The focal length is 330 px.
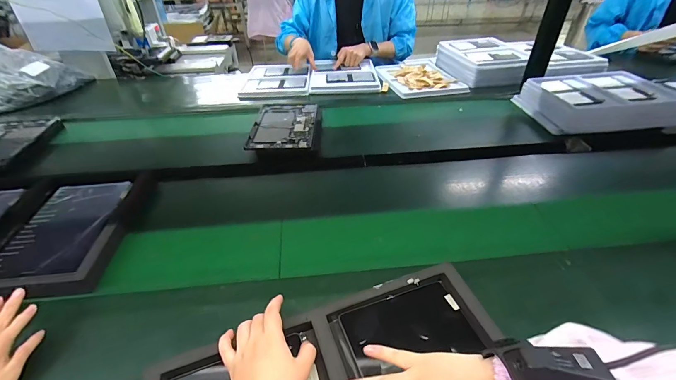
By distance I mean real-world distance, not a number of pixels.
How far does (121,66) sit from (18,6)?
30.9 cm

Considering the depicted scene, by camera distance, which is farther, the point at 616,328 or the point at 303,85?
the point at 303,85

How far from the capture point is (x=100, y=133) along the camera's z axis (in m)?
0.997

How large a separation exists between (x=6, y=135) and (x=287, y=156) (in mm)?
741

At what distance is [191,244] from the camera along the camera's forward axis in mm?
569

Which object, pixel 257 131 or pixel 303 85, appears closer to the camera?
pixel 257 131

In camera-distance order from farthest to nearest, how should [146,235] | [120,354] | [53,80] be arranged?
1. [53,80]
2. [146,235]
3. [120,354]

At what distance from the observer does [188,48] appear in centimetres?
159.1

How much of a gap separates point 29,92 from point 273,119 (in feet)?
2.596

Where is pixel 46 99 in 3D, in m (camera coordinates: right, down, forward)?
(-0.960, -0.298, 1.071)

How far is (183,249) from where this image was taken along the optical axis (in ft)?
1.831

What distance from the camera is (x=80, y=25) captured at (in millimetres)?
1097

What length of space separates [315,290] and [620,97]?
1025mm

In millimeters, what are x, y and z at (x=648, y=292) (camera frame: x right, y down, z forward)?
(487, 161, 512)

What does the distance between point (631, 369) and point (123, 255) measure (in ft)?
2.129

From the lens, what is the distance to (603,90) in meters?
0.955

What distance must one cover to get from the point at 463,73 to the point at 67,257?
47.80 inches

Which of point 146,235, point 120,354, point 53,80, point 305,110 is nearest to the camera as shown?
point 120,354

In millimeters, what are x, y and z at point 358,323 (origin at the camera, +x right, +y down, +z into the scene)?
(28, 180, 438)

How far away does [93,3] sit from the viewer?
3.610ft

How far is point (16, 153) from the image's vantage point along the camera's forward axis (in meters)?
0.788

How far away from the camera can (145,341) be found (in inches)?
17.45

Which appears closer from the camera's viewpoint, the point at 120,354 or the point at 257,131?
the point at 120,354
